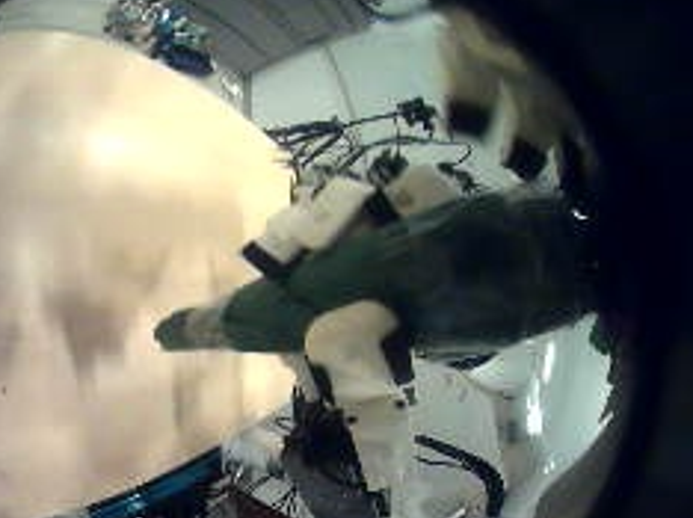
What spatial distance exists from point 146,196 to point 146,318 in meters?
0.151

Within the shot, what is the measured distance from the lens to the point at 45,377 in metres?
0.044

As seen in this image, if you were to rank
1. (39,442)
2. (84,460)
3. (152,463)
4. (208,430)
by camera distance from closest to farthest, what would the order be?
1. (39,442)
2. (84,460)
3. (152,463)
4. (208,430)

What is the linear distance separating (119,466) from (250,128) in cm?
64.6

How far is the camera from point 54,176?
86mm

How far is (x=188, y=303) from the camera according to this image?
23.1 cm

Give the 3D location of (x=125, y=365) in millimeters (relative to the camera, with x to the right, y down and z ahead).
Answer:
(-219, 104, 130)

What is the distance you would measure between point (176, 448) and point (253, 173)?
51.6 cm

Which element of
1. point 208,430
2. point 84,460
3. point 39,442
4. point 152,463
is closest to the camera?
point 39,442

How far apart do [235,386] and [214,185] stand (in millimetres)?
345

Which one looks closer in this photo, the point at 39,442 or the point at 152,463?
the point at 39,442

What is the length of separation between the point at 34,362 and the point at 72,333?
49 mm

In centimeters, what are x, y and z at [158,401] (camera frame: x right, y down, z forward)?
(-20.8, 16.6, 15.7)

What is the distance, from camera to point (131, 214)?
0.560 ft

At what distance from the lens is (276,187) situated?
0.519 metres

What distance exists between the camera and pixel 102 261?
0.423ft

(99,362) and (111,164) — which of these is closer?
(99,362)

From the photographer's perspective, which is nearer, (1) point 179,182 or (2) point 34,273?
(2) point 34,273

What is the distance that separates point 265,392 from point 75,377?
37.3 centimetres

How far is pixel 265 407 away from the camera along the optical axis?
1.261 feet

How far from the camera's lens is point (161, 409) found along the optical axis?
15.7 cm

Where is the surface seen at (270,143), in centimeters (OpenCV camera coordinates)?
(-15.4, -29.4, 52.7)

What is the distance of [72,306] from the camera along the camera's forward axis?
0.295ft
